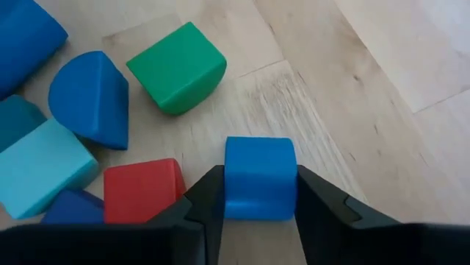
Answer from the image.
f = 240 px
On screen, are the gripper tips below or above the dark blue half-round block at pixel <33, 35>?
below
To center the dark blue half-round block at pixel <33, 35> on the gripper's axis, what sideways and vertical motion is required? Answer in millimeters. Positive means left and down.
[+112, -60]
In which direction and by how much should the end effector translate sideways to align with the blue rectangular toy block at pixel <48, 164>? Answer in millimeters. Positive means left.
+89
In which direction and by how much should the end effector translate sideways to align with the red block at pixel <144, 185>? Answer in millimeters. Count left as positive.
+47
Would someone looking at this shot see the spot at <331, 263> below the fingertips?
yes
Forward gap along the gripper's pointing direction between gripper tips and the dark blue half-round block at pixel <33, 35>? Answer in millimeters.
31
